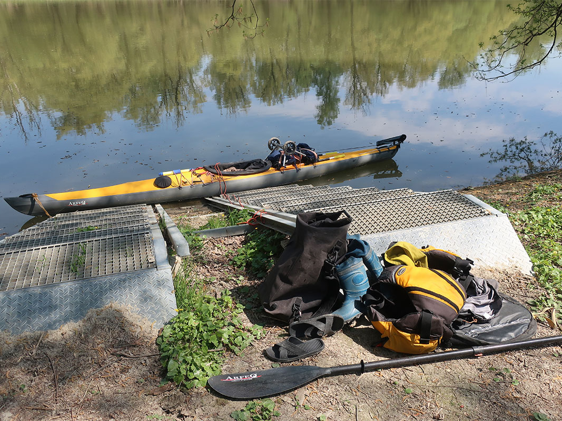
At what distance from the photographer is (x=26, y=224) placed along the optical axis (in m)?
8.17

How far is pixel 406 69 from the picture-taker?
18.9 m

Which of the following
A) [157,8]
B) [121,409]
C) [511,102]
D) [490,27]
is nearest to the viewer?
[121,409]

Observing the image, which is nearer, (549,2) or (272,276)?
(272,276)

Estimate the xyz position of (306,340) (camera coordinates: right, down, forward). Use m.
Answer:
(0.19, 0.96, 3.06)

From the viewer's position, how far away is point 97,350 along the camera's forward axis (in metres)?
2.72

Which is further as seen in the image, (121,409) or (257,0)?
(257,0)

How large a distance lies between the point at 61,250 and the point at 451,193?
410 centimetres

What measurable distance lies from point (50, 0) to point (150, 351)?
1573 inches

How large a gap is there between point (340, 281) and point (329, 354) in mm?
570

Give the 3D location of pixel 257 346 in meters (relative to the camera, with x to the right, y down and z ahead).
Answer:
(-0.17, 0.99, 3.04)

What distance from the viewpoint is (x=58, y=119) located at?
13131mm

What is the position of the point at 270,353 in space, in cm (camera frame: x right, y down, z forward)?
(-7, 100, 292)

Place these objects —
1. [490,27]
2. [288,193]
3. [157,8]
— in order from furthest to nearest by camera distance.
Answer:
[157,8] > [490,27] > [288,193]

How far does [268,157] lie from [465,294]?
23.7 feet

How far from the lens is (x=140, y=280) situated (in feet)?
10.0

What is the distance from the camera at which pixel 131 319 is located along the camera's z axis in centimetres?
292

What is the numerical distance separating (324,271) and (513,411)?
148 centimetres

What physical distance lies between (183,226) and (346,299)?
2455mm

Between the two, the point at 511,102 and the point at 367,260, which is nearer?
the point at 367,260

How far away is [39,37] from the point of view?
24.3m

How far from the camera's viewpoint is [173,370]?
8.46 feet

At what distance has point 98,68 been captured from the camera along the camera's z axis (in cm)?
1882
